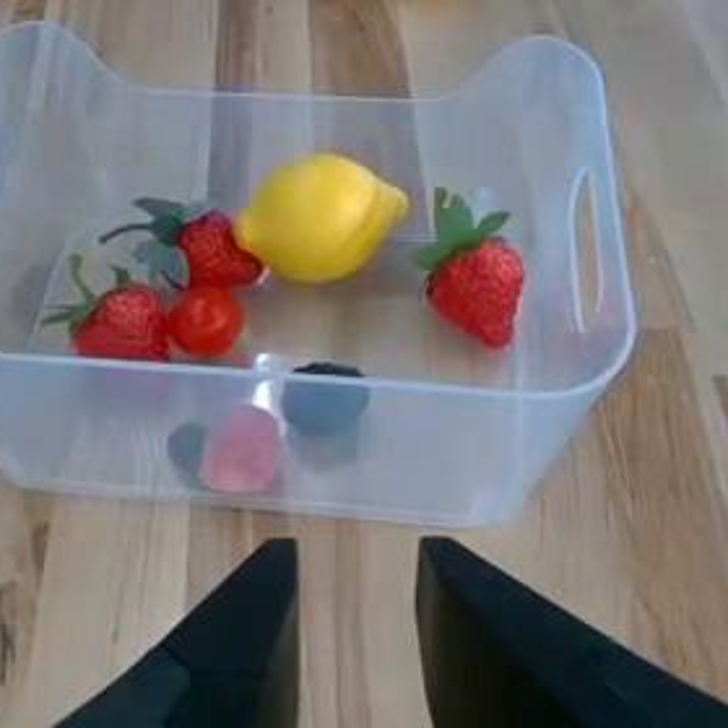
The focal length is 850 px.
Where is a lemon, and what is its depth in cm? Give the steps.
Location: (321, 219)
Endpoints: (277, 274), (358, 163)
Span in the image = √((358 - 277)² + (274 - 163)²) = 137 px
Actual span ≈ 4.5 cm
Distance from the camera = focal length · actual span / span in the image = 850 · 4.5 / 137 = 27.9 cm
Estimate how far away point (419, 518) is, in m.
0.262
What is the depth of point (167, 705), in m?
0.064
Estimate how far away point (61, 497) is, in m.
0.273
